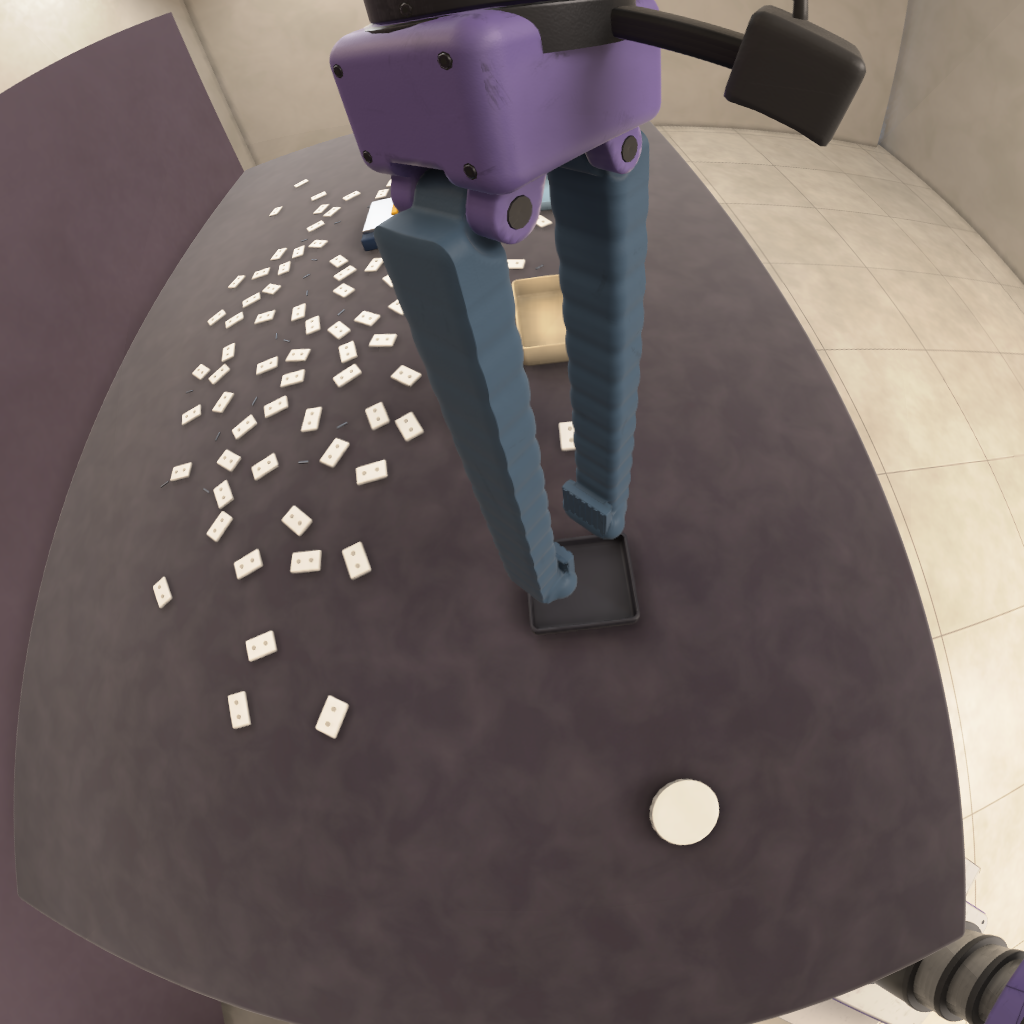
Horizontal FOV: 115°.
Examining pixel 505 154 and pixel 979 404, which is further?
pixel 979 404

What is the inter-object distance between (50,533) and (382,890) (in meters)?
0.915

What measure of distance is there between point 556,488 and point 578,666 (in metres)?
0.168

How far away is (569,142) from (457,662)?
1.260ft

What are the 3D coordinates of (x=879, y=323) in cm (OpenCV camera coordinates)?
(139.1, -71.3, 148.2)

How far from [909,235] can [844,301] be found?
0.972 m

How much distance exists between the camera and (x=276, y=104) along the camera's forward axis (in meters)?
2.093

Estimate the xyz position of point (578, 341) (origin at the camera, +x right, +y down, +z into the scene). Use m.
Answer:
(0.031, -0.079, 0.226)

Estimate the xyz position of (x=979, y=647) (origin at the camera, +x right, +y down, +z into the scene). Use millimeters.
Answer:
(1271, 369, 933)

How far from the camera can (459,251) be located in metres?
0.112

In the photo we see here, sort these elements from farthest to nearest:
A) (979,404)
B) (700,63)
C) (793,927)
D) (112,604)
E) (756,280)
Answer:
(700,63), (979,404), (756,280), (112,604), (793,927)

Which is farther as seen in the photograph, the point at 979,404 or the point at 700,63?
the point at 700,63

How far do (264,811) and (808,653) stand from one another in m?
0.496

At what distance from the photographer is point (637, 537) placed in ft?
1.452

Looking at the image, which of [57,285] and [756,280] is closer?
[756,280]

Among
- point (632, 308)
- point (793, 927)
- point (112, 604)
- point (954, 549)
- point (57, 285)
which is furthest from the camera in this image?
point (954, 549)

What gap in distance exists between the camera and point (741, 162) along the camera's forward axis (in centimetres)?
213.3

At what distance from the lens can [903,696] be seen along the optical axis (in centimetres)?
33.5

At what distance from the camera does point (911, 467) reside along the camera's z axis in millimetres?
1206

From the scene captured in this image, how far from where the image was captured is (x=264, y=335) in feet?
2.172

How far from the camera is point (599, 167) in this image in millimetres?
133

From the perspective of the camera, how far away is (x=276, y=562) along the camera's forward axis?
1.573 feet

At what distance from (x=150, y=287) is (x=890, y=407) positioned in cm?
221.2
